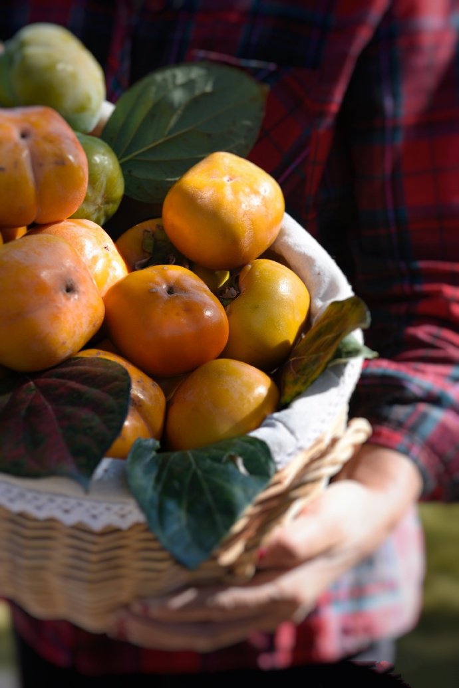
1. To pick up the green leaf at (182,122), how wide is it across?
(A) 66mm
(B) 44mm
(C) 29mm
A
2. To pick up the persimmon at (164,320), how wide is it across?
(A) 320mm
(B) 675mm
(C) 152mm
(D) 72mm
D
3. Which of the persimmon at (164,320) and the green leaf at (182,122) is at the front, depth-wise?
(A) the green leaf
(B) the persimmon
B
